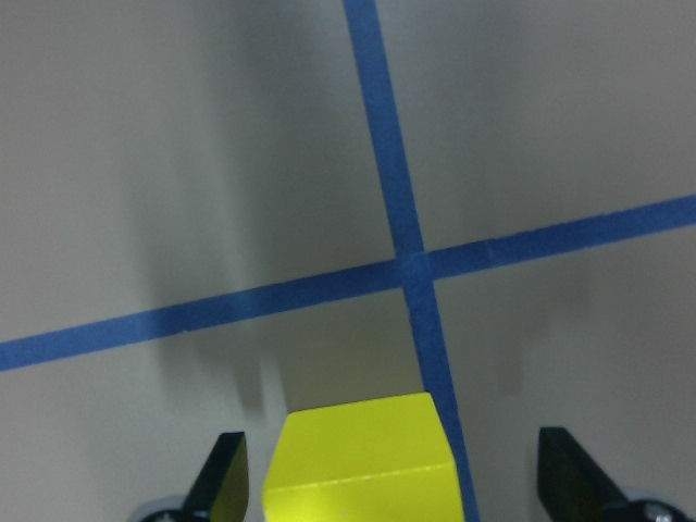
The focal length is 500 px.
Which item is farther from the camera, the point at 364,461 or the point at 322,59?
the point at 322,59

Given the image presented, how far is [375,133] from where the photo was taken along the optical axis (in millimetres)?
165

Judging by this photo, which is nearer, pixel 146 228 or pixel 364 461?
pixel 364 461

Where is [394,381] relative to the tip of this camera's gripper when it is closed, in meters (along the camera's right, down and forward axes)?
(0.002, -0.017, 0.013)

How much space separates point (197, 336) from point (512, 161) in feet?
0.397

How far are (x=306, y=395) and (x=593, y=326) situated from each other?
10.0cm

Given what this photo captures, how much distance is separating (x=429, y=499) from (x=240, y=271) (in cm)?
9.2

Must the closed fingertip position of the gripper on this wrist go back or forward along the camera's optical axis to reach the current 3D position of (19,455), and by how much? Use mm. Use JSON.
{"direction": "forward", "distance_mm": 19}

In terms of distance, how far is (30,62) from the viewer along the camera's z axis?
165 millimetres

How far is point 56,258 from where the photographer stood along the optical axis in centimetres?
17.1

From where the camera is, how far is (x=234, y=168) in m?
0.167

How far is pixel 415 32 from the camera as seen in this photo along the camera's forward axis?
161 millimetres

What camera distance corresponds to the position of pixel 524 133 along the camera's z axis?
164 mm

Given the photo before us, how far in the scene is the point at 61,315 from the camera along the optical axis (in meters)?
0.174

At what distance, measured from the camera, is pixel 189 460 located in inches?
7.01

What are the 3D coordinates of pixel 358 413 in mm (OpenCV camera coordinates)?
(2, 49, 164)

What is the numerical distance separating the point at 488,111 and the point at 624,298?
77 millimetres

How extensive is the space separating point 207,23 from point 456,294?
120 millimetres

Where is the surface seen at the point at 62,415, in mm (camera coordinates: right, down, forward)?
(-102, 54, 177)

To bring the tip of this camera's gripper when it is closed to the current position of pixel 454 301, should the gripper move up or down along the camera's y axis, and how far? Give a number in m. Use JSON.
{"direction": "up", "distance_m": 0.044}

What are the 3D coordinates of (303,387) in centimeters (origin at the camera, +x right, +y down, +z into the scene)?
(-1.6, 4.3, 17.4)

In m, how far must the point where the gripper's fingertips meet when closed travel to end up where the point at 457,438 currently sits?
0.029

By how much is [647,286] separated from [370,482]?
114 mm

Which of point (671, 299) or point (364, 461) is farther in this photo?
point (671, 299)

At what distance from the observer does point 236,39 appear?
16.3cm
